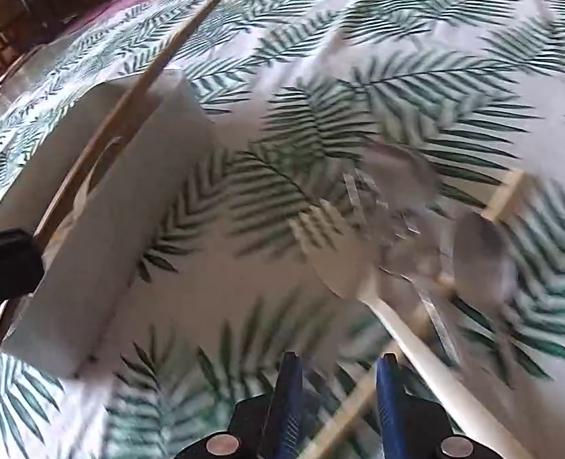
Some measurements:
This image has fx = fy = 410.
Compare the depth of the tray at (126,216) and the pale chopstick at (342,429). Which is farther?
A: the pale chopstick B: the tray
B
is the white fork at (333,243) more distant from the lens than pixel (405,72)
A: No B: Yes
A
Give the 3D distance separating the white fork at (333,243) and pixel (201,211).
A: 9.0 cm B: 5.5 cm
A
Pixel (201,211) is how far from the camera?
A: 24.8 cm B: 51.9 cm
A
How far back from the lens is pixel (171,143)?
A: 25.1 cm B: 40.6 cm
A
